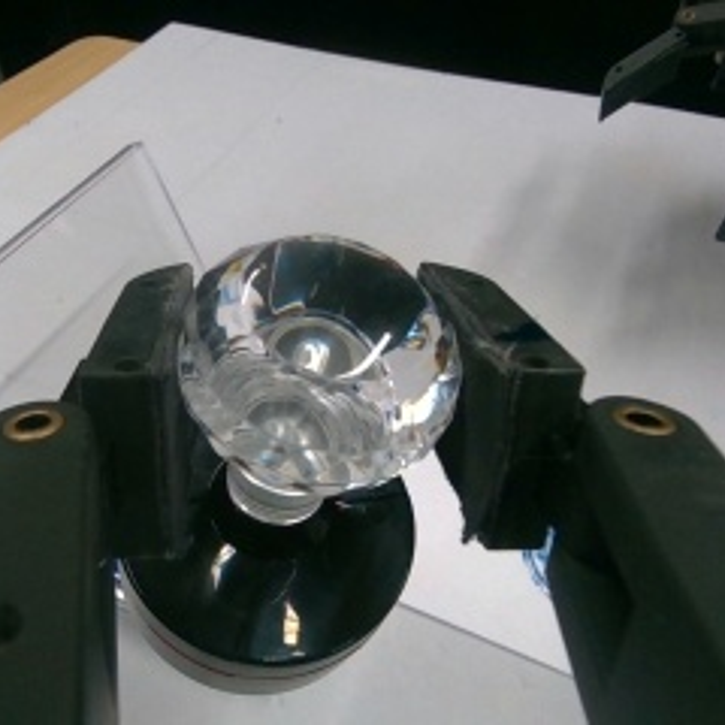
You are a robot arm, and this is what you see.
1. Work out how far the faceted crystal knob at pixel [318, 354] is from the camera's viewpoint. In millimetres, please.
96 millimetres
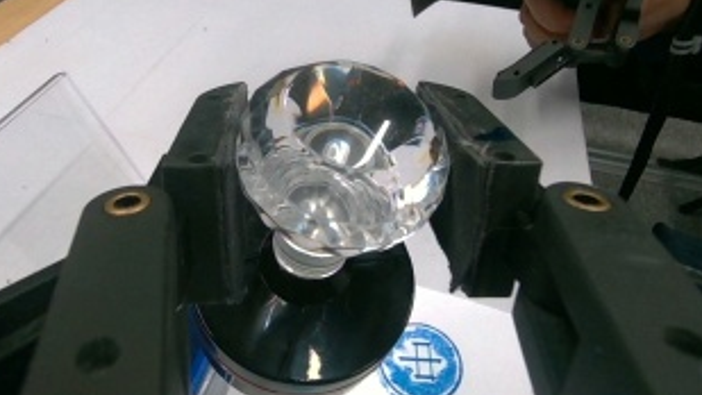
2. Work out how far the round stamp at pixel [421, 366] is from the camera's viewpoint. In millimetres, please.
236 millimetres
